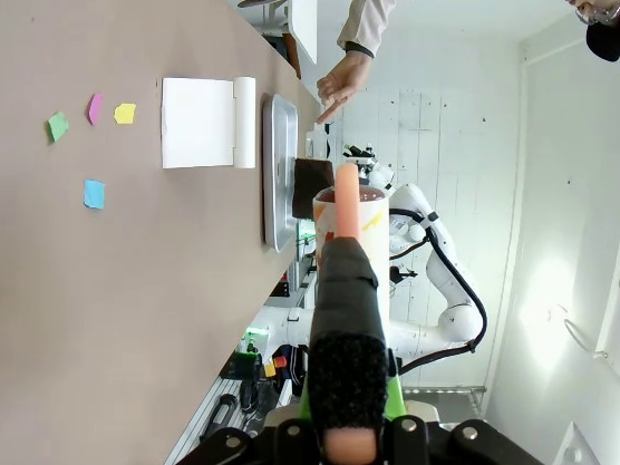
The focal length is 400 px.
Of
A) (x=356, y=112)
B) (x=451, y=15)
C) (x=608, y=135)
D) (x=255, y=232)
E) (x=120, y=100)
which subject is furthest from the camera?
(x=356, y=112)

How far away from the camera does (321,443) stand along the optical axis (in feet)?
0.299

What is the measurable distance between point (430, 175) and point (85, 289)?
382.4 centimetres

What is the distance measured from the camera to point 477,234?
3808mm

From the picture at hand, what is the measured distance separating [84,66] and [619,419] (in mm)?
2599

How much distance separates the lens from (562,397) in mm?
2344

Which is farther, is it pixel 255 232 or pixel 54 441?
pixel 255 232

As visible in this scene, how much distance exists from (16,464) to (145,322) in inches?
8.47

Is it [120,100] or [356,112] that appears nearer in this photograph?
[120,100]

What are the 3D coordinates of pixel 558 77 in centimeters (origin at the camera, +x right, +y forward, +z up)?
(194.9, 262.4, 125.0)

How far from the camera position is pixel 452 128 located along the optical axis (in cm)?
368.2

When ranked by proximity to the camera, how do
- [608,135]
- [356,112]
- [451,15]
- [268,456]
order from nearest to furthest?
[268,456]
[608,135]
[451,15]
[356,112]

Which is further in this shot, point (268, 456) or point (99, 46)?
point (99, 46)

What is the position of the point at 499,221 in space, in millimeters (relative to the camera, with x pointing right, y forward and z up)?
(1871, 3720, 123)

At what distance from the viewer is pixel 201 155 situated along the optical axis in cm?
44.7

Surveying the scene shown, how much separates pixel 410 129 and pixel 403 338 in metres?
3.041

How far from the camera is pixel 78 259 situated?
11.32 inches

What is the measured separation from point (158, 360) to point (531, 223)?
3572mm

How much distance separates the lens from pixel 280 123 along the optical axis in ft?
3.267

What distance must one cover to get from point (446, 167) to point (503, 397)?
2.371 metres

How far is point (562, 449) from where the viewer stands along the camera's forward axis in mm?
2158

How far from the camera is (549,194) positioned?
290.0 centimetres

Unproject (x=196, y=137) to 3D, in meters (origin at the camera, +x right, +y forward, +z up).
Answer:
(-0.128, 0.440, 0.108)
